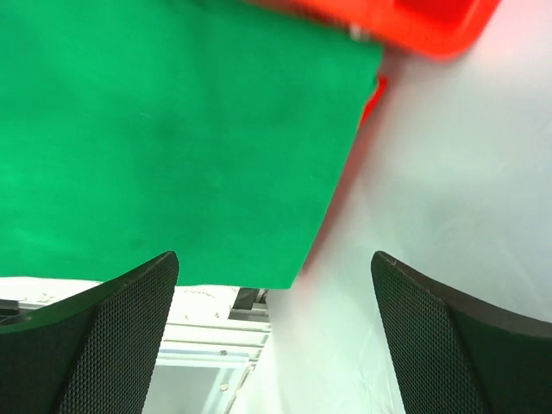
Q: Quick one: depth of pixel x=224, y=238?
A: around 257 mm
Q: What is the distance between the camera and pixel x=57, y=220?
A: around 219 mm
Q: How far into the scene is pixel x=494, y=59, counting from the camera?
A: around 175 mm
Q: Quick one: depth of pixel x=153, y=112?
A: around 199 mm
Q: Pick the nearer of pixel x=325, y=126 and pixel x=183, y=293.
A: pixel x=325, y=126
